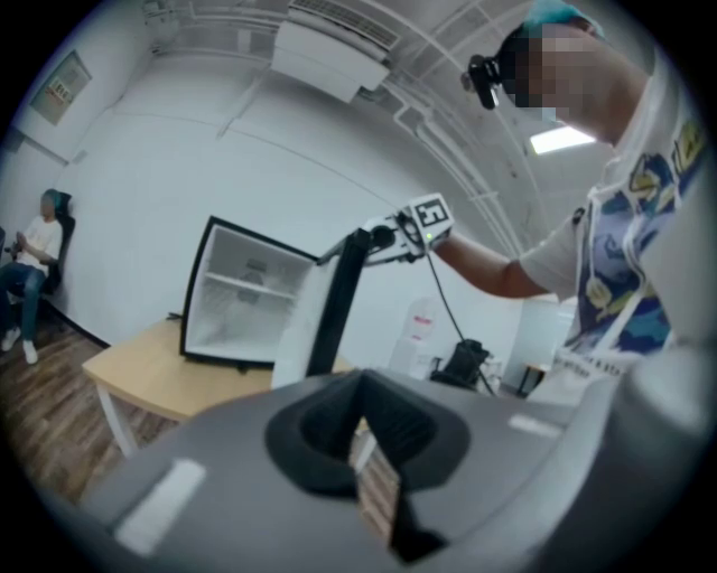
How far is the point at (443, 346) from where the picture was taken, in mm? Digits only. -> 2220
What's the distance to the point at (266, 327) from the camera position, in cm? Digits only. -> 69.5
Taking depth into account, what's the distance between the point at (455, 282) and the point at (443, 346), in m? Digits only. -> 0.935
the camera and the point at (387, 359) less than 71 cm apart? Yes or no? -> No.
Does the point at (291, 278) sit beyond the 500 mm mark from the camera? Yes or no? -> Yes.
